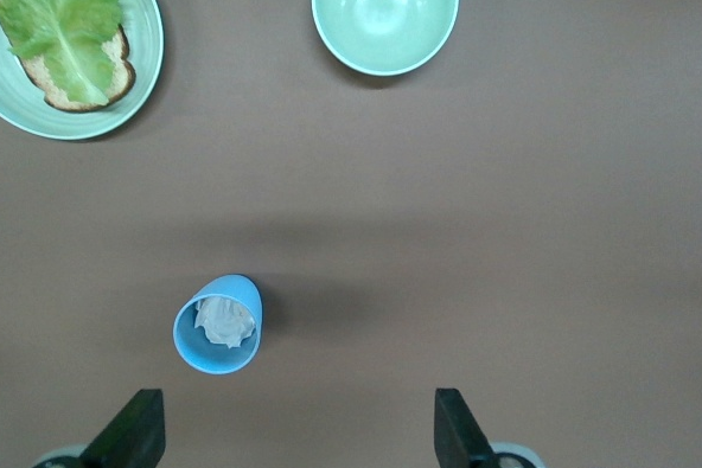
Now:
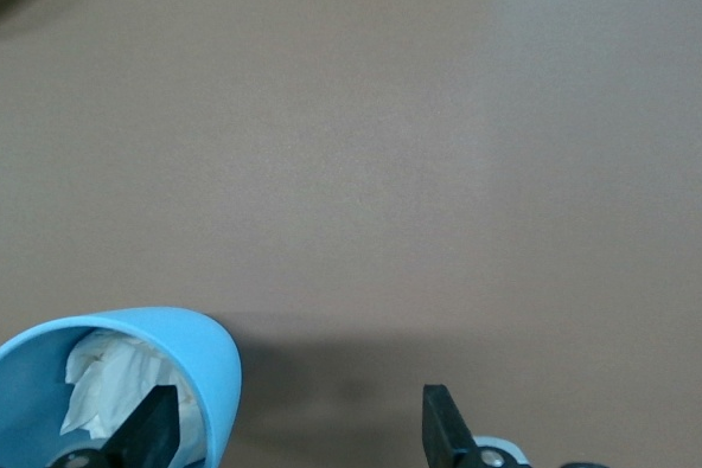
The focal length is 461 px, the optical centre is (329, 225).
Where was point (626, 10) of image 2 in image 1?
[451, 126]
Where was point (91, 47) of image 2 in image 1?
[178, 144]
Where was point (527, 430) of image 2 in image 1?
[388, 323]
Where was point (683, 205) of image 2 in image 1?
[469, 224]
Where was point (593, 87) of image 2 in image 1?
[431, 166]
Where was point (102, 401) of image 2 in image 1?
[209, 316]
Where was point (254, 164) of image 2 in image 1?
[263, 204]
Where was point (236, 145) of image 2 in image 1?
[254, 195]
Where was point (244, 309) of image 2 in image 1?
[260, 272]
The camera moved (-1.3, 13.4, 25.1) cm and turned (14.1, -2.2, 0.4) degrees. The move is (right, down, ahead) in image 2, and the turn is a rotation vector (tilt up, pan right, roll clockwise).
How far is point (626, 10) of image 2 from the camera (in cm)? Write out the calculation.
In image 1: (451, 126)
Lens distortion: small
Without the rotation = (451, 126) rotated by (-14.1, 2.2, -0.4) degrees = (467, 240)
Disparity in y = 240 − 10 = 230 px
Pixels from centre = 240 − 225 = 15 px
Depth = (focal length × move down − pixels from centre × move ahead) / disparity = (461 × 13.4 − 15 × 25.1) / 230 = (6177.4 − 376.5) / 230 = 5800.9 / 230 = 25.2 cm
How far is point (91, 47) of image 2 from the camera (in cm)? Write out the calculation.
In image 1: (178, 144)
Lens distortion: small
Without the rotation = (178, 144) rotated by (-14.1, 2.2, -0.4) degrees = (199, 260)
Disparity in y = 260 − 47 = 213 px
Pixels from centre = 260 − 225 = 35 px
Depth = (focal length × move down − pixels from centre × move ahead) / disparity = (461 × 13.4 − 35 × 25.1) / 213 = (6177.4 − 878.5) / 213 = 5298.9 / 213 = 24.9 cm
